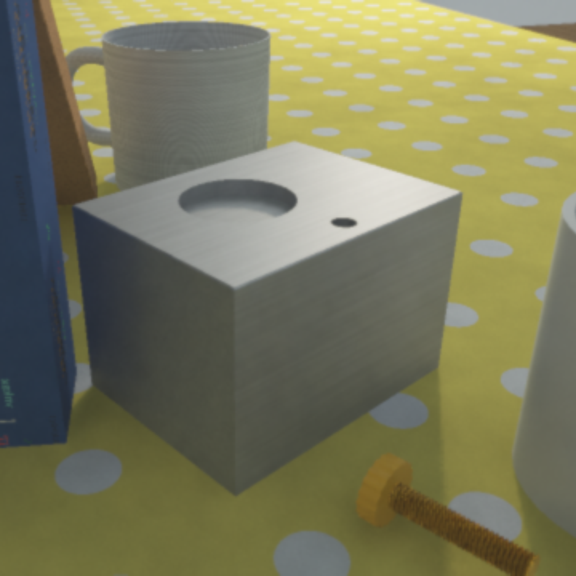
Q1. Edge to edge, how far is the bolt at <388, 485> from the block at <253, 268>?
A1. ~1.1 inches

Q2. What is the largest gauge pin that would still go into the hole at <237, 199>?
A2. ~1.5 inches

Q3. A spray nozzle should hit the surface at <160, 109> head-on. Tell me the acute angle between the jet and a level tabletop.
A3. ~1°

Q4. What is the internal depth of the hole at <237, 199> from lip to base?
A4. ~0.2 inches

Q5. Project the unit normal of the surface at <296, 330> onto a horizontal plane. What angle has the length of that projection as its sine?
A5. ~90°

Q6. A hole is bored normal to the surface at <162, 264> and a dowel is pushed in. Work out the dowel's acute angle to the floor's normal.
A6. ~90°

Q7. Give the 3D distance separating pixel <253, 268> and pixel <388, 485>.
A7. ~2.6 inches

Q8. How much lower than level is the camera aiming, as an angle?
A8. ~28°

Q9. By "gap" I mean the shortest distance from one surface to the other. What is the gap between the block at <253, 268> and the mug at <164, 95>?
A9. ~4.3 inches

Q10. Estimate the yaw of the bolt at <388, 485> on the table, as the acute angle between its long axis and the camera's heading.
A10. ~52°

